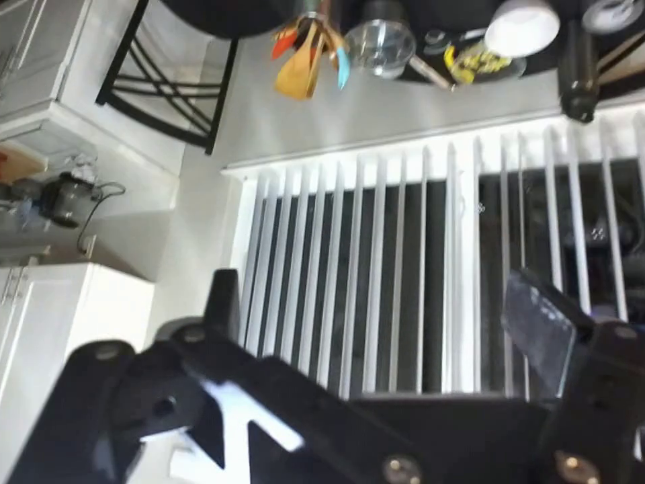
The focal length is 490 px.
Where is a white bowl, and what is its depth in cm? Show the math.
Location: (521, 34)
Opposite edges: (487, 28), (558, 28)
Apparent size = 558 - 487 = 71 px
Physical size ~ 18.2 cm
Distance = focal length * physical size / apparent size = 490 * 18.2 / 71 = 125.6 cm
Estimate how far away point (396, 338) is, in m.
1.493
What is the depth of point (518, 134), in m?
1.491
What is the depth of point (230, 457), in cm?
10.0
